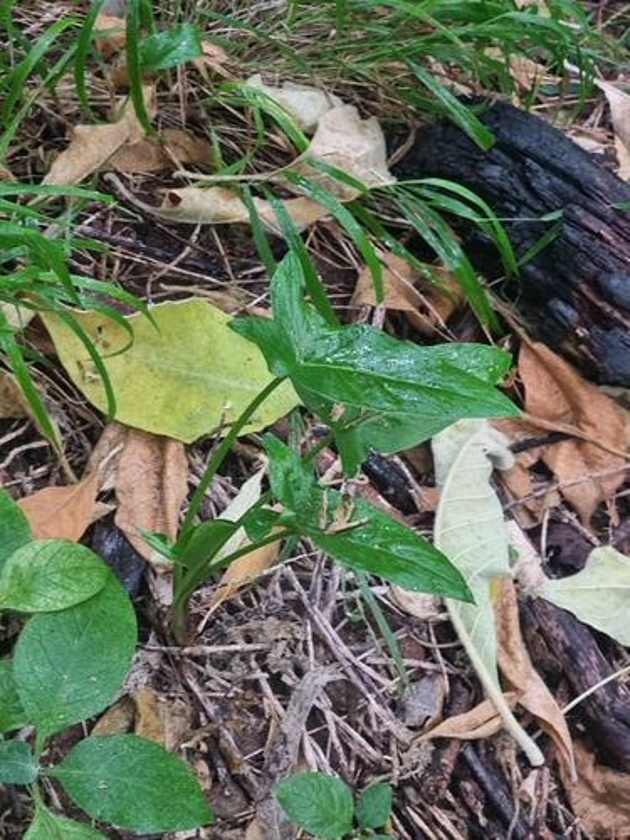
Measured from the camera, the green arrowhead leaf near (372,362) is forty-nine centimetres away.
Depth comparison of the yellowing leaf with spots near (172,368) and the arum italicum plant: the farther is the yellowing leaf with spots.
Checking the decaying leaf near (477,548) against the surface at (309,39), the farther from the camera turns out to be the surface at (309,39).
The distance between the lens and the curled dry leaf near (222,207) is seventy-five centimetres.
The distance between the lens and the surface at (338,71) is eighty-three centimetres.
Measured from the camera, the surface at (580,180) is seventy-nine centimetres away.
